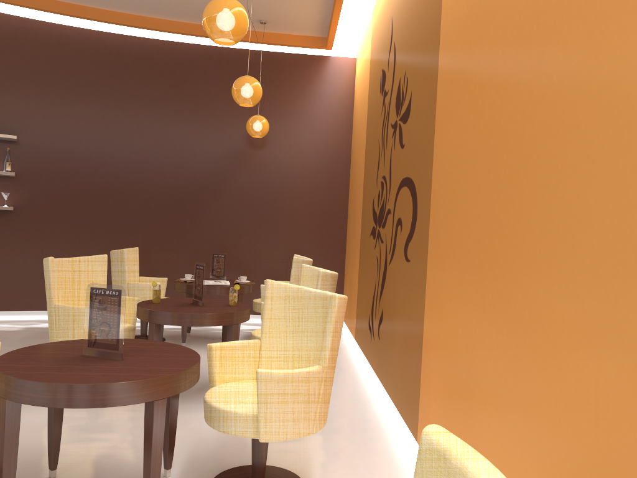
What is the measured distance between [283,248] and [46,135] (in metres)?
3.39

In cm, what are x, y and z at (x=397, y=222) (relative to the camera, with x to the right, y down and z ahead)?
(60, -12, 418)

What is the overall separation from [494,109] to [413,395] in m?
1.88

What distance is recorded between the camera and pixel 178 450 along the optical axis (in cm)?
318

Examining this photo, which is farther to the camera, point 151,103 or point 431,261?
point 151,103

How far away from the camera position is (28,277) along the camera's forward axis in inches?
277

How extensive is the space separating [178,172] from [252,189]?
1.02 m

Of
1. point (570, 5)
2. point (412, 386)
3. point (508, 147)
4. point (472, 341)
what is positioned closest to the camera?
point (570, 5)

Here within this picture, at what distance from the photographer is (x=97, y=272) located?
15.3 ft

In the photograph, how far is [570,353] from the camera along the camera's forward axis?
1567 mm

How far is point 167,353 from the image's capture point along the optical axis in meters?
2.65

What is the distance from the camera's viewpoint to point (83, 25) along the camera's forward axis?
24.1 feet

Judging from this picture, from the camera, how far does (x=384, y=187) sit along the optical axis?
15.9 feet

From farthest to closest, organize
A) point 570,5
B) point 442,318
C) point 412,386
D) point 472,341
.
1. point 412,386
2. point 442,318
3. point 472,341
4. point 570,5

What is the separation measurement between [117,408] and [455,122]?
2.93 metres

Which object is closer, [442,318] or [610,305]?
[610,305]

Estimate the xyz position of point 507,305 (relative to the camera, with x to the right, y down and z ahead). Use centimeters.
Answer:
(70, 24, 202)

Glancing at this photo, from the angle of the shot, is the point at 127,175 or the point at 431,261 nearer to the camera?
the point at 431,261

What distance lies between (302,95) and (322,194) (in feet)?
4.65

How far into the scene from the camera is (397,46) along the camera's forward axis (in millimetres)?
4609

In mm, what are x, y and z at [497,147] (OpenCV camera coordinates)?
(719, -367, 2209)

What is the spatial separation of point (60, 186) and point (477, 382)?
643cm

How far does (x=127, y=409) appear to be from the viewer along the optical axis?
3.83m
